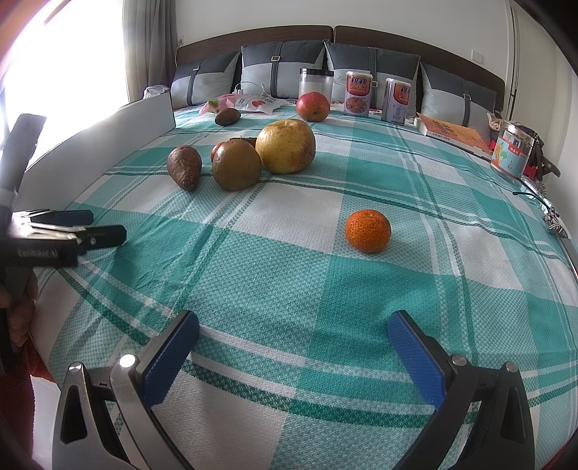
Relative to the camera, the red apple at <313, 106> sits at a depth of 36 centimetres.
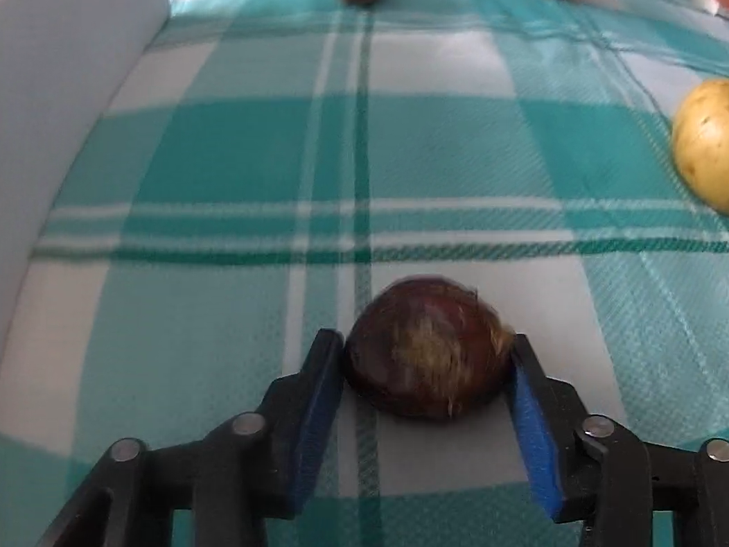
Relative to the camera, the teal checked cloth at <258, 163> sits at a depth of 17 centimetres.
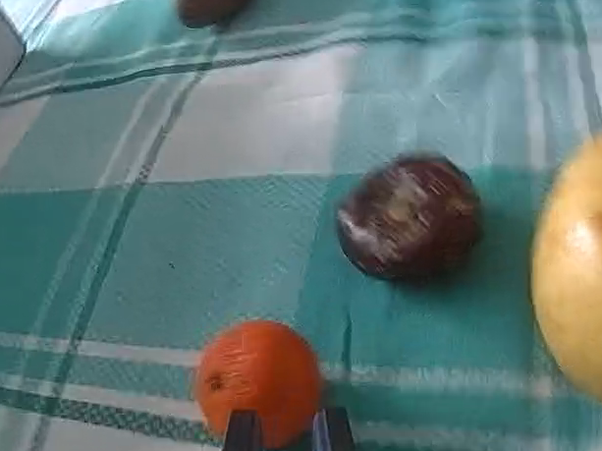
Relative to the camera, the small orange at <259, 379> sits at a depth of 14 centimetres.
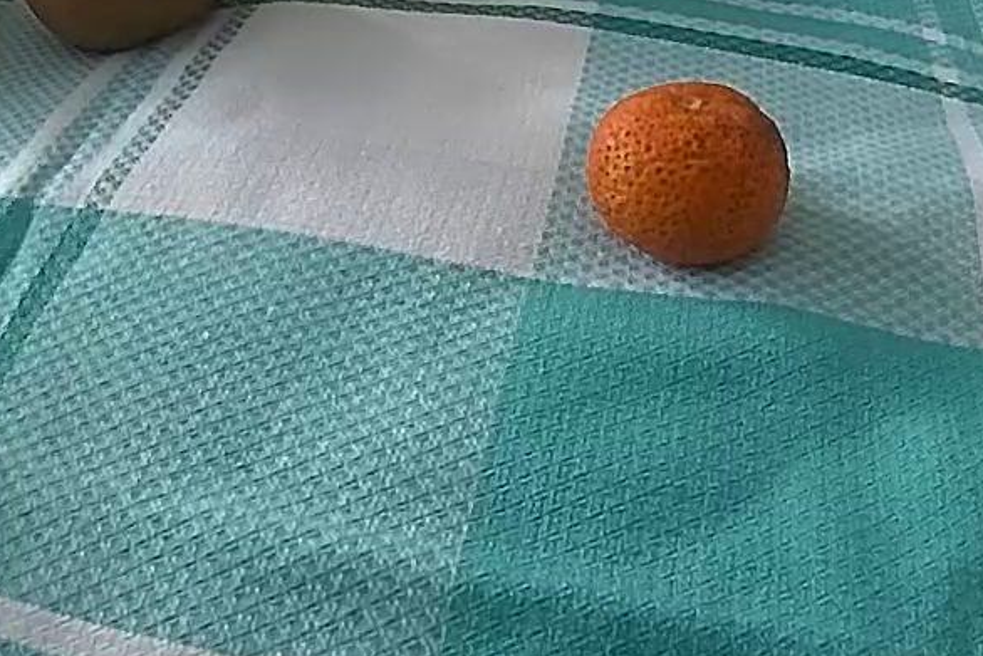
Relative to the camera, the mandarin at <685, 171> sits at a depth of 15 centimetres.
